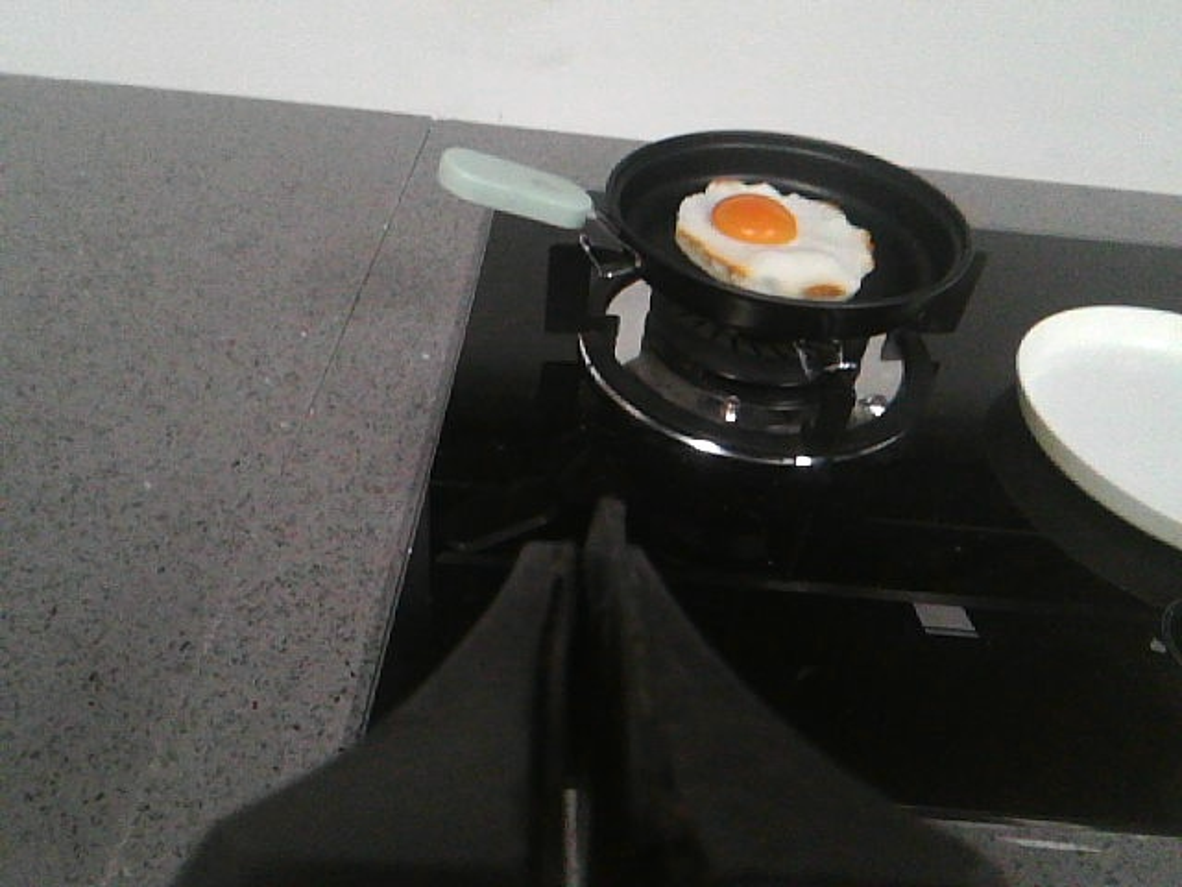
**Question:** If I tell a helper to swap the pale green handle with the fried egg @ [765, 241], in which direction would they carry the fried egg @ [765, 241] across the image, right or left?
**Answer:** Left

**Question:** To check whether a tray fits between them, you run a ruler from the pale green handle toward the fried egg @ [765, 241]. Which way in the picture does it point, right or left?
**Answer:** Right

**Question:** Is the plate @ [1097, 368] closest to the left or right edge of the photo?
**Answer:** Right

**Question:** Would shoving the black frying pan @ [926, 259] rightward bring it closer to the middle of the picture?
**Answer:** No

